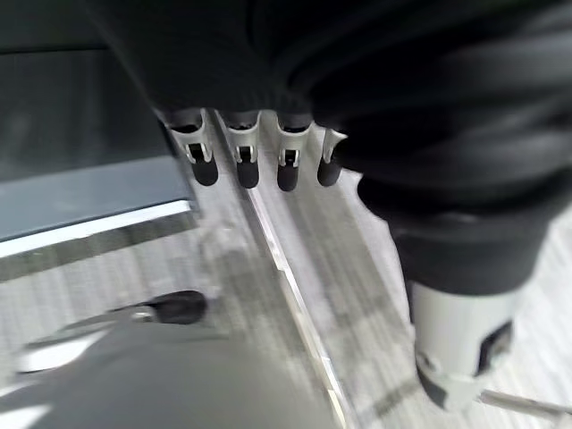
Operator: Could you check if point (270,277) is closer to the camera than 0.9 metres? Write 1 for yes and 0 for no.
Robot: 1
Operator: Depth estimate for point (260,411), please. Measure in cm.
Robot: approx. 11.9 centimetres
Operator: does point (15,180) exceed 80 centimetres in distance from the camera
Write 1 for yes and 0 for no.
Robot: 0
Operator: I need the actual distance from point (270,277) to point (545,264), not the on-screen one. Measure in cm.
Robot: approx. 95.1 centimetres
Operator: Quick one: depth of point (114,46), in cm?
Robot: approx. 7.6 centimetres
